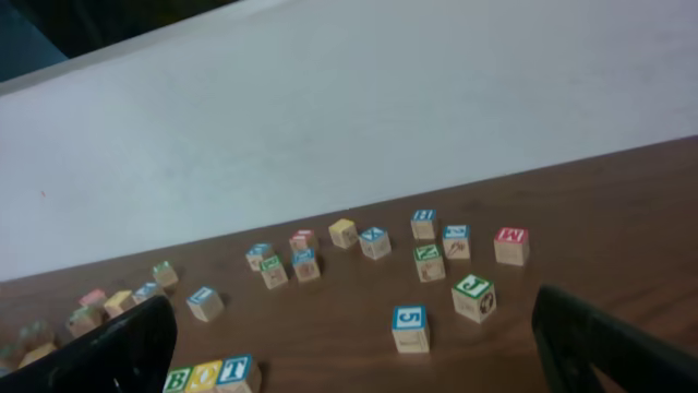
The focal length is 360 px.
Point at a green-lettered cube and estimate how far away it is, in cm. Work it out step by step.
Pixel: (473, 289)
Edges: (454, 287), (495, 307)
Apparent size = √((495 - 454)² + (307 - 287)²) = 46 px
Actual size ≈ 4.5 cm
Distance = focal length × actual size / apparent size = 360 × 4.5 / 46 = 35.2 cm
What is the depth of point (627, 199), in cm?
45.8
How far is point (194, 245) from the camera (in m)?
0.691
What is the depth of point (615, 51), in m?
0.529
